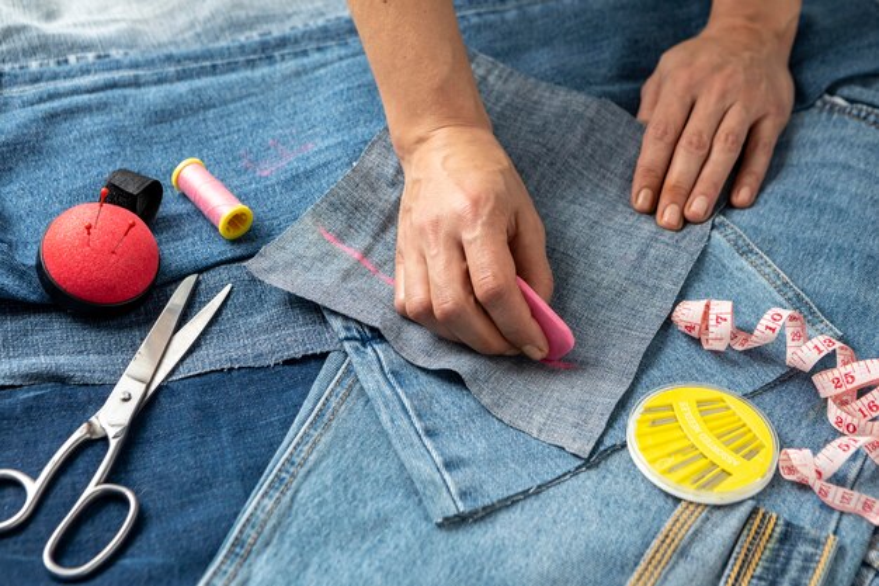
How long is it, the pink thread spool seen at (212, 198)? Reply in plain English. Estimated 48 mm.
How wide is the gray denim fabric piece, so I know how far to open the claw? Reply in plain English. About 220 mm, judging by the image.
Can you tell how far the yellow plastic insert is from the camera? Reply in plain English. Its depth is about 640 mm.
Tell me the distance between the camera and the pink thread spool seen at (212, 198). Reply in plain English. It's about 713 mm away.
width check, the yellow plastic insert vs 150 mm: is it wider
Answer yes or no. no
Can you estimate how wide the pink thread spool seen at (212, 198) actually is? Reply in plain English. Something like 17 mm.
